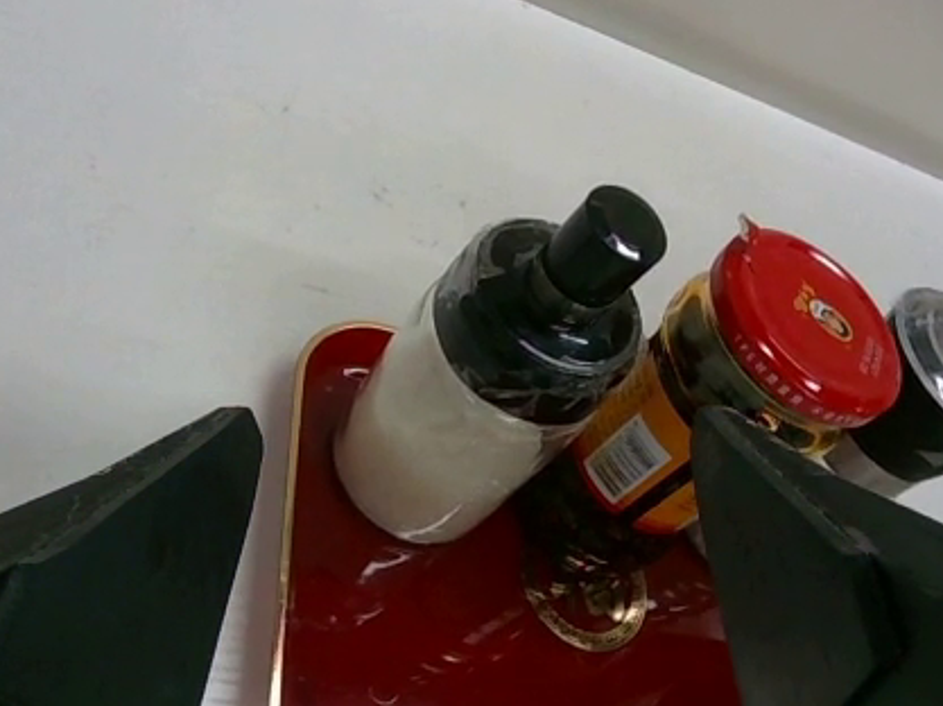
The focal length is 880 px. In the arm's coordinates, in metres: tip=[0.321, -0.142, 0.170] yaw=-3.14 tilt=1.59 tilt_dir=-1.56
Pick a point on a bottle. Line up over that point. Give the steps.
Bottle: at (518, 340)
Spot straight below the gripper: (229, 701)
Gap right in the picture ≈ 0.034 m
Gap up in the picture ≈ 0.065 m
Picture right, in the arm's axes = (cos(yaw), sin(yaw)) = (cos(-3.14), sin(-3.14)) = (-1.000, -0.002)
Picture up, in the arm's axes = (-sin(yaw), cos(yaw)) = (0.002, -1.000)
Move = gap right × picture right + gap up × picture up = 0.034 × (-1.000, -0.002) + 0.065 × (0.002, -1.000) = (-0.034, -0.065) m
Target = tip + move = (0.321, -0.142) + (-0.034, -0.065) = (0.287, -0.207) m
Distance to move = √((-0.034)² + (-0.065)²) = 0.073 m
Lined up to begin with (within 0.02 m)? 0.073 ≥ 0.02, so no
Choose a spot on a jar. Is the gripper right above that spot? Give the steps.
Jar: at (779, 338)
Spot straight below the gripper: (229, 701)
Gap right in the picture ≈ 0.099 m
Gap up in the picture ≈ 0.070 m
Picture right, in the arm's axes = (cos(yaw), sin(yaw)) = (cos(-3.14), sin(-3.14)) = (-1.000, -0.002)
Picture up, in the arm's axes = (-sin(yaw), cos(yaw)) = (0.002, -1.000)
Move = gap right × picture right + gap up × picture up = 0.099 × (-1.000, -0.002) + 0.070 × (0.002, -1.000) = (-0.099, -0.070) m
Target = tip + move = (0.321, -0.142) + (-0.099, -0.070) = (0.222, -0.212) m
Distance to move = √((-0.099)² + (-0.070)²) = 0.121 m
Lined up (within 0.02 m)? 0.121 ≥ 0.02, so no
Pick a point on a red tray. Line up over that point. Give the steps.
Red tray: at (428, 700)
Spot straight below the gripper: (229, 701)
Gap right in the picture ≈ 0.062 m
Gap up in the picture ≈ 0.009 m
Picture right, in the arm's axes = (cos(yaw), sin(yaw)) = (cos(-3.14), sin(-3.14)) = (-1.000, -0.002)
Picture up, in the arm's axes = (-sin(yaw), cos(yaw)) = (0.002, -1.000)
Move = gap right × picture right + gap up × picture up = 0.062 × (-1.000, -0.002) + 0.009 × (0.002, -1.000) = (-0.062, -0.009) m
Target = tip + move = (0.321, -0.142) + (-0.062, -0.009) = (0.259, -0.151) m
Distance to move = √((-0.062)² + (-0.009)²) = 0.063 m
Lined up to begin with (within 0.02 m)? 0.063 ≥ 0.02, so no
